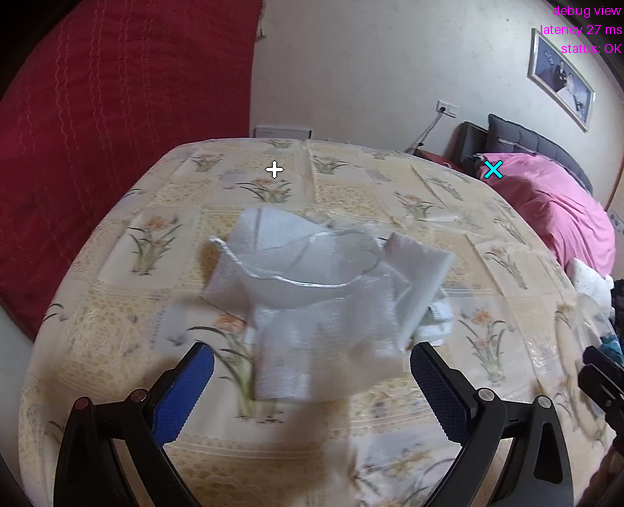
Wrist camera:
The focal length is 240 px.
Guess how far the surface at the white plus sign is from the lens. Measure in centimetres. 31.0 cm.
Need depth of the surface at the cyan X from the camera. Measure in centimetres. 108.8 cm.
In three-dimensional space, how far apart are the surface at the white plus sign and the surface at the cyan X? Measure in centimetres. 150.7 cm.
